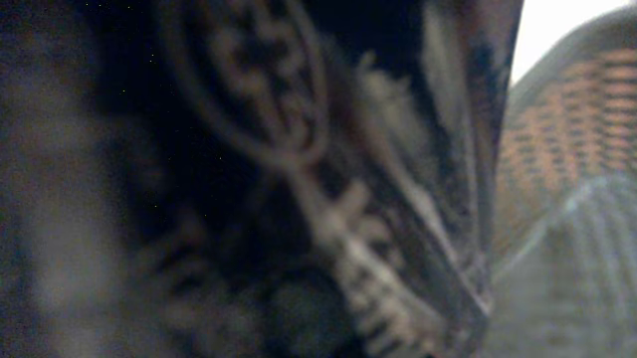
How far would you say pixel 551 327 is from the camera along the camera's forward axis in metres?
0.425

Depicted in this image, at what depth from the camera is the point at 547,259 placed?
46.5 cm

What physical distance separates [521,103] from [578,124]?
117 millimetres

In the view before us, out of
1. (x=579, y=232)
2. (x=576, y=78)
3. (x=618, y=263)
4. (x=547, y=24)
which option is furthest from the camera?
(x=547, y=24)

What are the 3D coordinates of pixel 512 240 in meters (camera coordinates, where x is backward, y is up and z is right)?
(-0.483, -0.091, 0.289)

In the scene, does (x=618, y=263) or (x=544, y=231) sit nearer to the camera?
(x=618, y=263)

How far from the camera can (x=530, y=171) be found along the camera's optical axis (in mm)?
427

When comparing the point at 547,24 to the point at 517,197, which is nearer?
the point at 517,197

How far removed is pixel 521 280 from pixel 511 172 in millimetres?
177

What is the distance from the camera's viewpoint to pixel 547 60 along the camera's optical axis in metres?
0.351

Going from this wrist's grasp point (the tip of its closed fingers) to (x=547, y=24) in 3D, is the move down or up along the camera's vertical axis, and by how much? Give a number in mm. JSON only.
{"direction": "up", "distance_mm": 287}

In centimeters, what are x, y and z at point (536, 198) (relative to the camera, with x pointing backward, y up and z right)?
(-46.1, -2.6, 31.2)

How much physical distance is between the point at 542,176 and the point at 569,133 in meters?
0.063

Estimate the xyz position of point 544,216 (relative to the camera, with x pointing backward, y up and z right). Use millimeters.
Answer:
(-485, -55, 340)

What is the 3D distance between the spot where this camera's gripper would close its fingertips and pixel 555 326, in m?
0.481

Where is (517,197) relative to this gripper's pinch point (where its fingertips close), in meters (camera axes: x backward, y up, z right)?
(-0.346, 0.010, 0.272)

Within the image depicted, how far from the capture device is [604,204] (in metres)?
0.456

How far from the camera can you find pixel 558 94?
376 mm

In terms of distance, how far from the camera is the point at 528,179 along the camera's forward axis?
0.432 metres

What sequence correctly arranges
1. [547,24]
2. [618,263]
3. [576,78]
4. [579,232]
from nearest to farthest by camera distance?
1. [576,78]
2. [618,263]
3. [579,232]
4. [547,24]

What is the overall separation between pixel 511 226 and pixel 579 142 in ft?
0.466

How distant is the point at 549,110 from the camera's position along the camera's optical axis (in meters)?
0.385

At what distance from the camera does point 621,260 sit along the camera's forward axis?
0.418 metres

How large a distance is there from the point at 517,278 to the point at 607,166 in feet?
0.667

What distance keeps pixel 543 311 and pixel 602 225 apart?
14.7 centimetres

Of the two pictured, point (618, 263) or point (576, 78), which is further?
point (618, 263)
